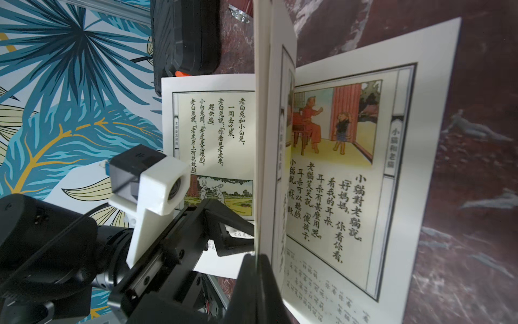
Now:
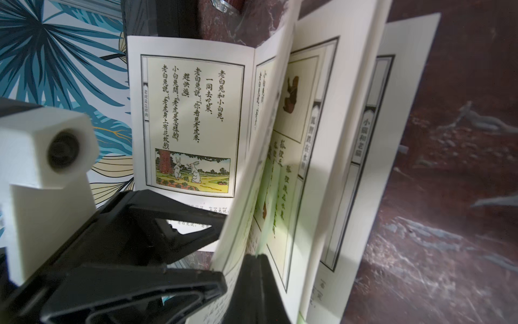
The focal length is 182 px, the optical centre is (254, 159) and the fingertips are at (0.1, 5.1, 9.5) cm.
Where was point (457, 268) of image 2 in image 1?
[446, 266]
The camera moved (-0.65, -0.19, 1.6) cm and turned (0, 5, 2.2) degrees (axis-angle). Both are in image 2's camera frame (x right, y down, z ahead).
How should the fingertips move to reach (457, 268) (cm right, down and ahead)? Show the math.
In image 1: (446, 266)
Lens distortion: small
Corrected for the turn = (446, 266) rotated by (0, -5, -2.2) degrees = (419, 251)
Shift in x = 419 - 457 = -38 px
Pixels from centre = 419 - 254 = 165 px
Depth = (focal length * move right - pixels from centre * move ahead) / shift = (182 * (-0.65) - 165 * 1.6) / (-38) = (-118.3 - 264) / (-38) = -382.3 / (-38) = 10.1 cm
Right of the camera ~ 11.3 cm
Down from the camera ~ 5.7 cm
Offset = (right, down, depth) - fingertips = (11.3, 5.7, 10.1) - (0.1, 5.1, 9.5) = (11.2, 0.6, 0.6) cm
Between the fingers? no
